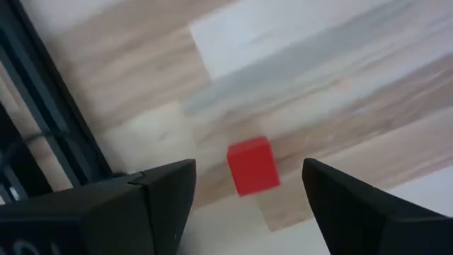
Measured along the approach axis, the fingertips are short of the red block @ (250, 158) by 5cm.
